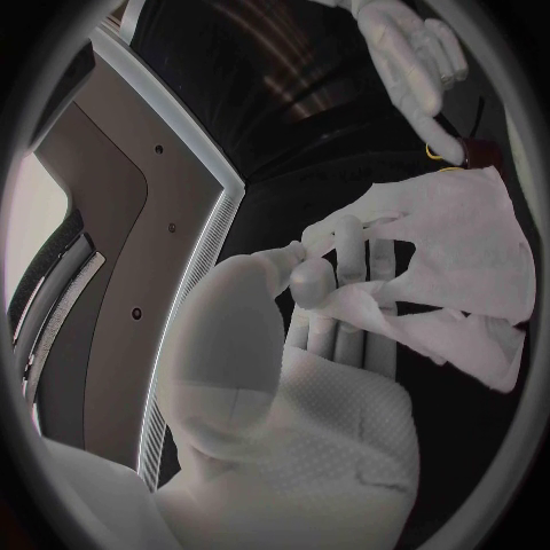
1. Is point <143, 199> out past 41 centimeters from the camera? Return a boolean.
True
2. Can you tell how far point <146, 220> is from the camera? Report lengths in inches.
32.9
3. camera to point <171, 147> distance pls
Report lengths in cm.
89.4
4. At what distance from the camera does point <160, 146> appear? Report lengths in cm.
83.0
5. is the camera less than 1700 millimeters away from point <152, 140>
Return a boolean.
True
